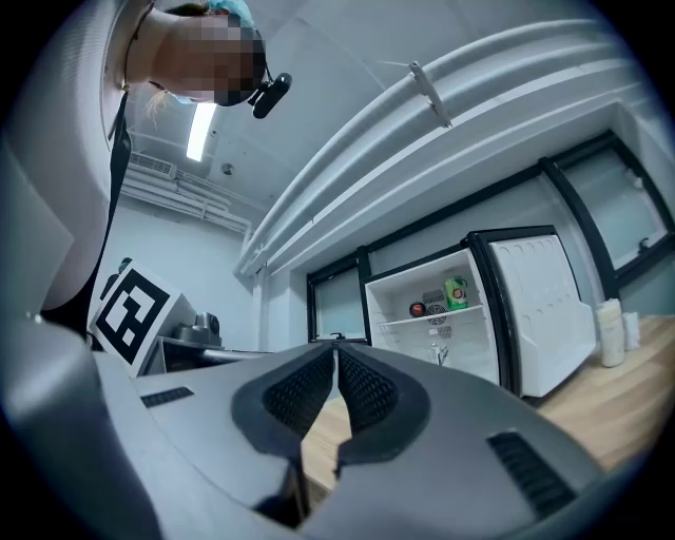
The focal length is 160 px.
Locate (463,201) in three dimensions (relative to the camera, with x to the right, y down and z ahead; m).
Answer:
(0.913, -0.470, 0.942)

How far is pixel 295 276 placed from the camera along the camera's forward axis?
1.976 metres

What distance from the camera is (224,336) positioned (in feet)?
5.986

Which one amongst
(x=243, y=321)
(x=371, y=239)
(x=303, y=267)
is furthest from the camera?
(x=243, y=321)

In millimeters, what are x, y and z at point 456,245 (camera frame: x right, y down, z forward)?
(335, -60, 392)

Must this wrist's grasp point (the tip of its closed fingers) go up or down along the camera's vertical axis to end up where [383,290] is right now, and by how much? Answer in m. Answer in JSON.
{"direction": "down", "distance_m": 0.047}

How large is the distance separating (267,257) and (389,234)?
1.485m

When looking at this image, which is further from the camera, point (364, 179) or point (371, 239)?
point (371, 239)

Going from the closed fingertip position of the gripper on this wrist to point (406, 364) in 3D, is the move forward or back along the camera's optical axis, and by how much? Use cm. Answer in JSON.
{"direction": "back", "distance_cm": 3.3}

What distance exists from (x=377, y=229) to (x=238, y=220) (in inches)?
85.26

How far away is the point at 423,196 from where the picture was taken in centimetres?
93.0

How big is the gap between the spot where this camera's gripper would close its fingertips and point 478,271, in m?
0.432

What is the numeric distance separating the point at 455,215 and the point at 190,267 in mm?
3114

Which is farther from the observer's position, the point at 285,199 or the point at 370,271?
the point at 370,271

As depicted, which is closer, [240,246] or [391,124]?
[391,124]

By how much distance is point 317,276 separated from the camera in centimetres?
194.3

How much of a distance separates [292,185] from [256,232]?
73.0 cm

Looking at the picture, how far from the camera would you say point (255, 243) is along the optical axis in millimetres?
1637

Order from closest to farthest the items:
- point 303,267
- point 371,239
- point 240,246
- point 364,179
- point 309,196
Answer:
1. point 364,179
2. point 309,196
3. point 371,239
4. point 303,267
5. point 240,246

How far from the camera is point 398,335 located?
0.630m

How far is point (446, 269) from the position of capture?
0.478m

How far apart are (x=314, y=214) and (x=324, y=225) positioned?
20.3 cm

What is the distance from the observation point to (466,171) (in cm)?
71.5

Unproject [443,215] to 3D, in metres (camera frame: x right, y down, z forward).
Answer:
(0.792, -0.382, 1.047)

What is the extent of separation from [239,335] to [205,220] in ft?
6.276

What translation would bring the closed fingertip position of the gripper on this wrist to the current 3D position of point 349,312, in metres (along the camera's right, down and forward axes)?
(0.116, 0.405, 1.422)

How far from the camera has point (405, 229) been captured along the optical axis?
1.254 metres
